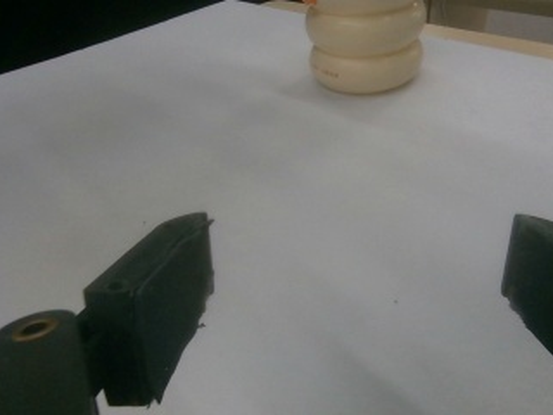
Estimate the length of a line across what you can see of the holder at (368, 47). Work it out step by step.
Actual size ≈ 9.1 cm
Edge pixels: (313, 46), (420, 46)
Apparent size = 420 − 313 = 107 px
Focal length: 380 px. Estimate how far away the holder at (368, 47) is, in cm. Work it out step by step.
Depth = focal length × actual size ÷ apparent size = 380 × 9.1 ÷ 107 = 32.3 cm
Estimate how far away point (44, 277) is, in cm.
20.8
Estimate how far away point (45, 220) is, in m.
0.244
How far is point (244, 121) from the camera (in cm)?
31.6
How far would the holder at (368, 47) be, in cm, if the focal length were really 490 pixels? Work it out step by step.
Depth = focal length × actual size ÷ apparent size = 490 × 9.1 ÷ 107 = 41.7 cm
